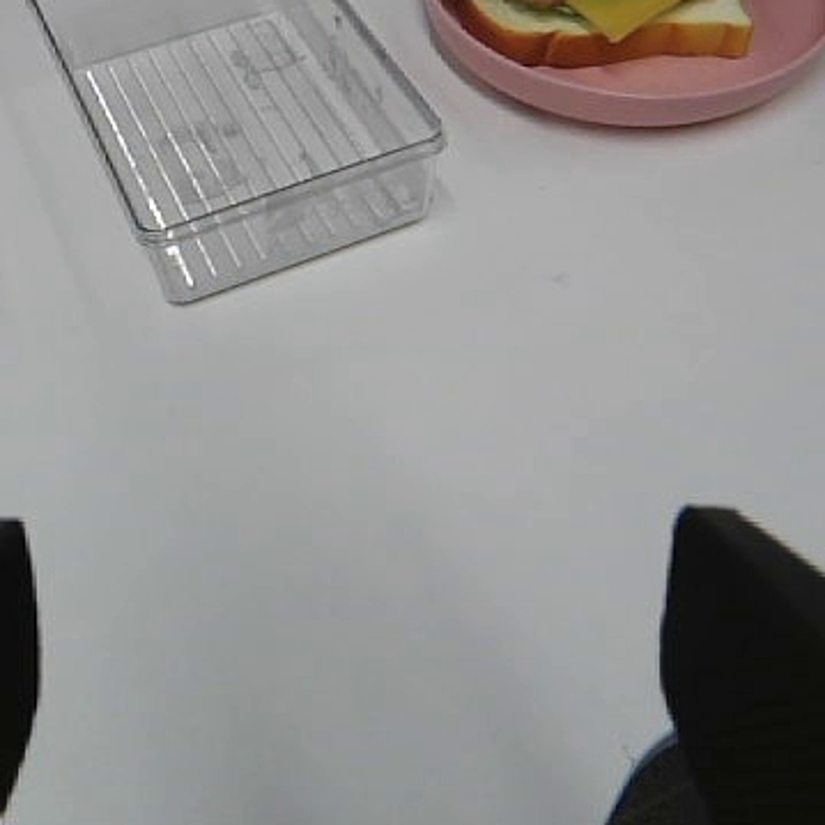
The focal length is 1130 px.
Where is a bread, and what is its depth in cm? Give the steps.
Pixel: (708, 24)
Endpoints: (465, 22), (752, 25)
Span in the image = sqrt((752 - 465)^2 + (25 - 22)^2) = 287 px
Real span: about 13.6 cm
Distance = focal length * real span / span in the image = 1130 * 13.6 / 287 = 53.5 cm
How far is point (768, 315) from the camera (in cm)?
45.7
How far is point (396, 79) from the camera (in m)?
0.490
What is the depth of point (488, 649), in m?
0.371
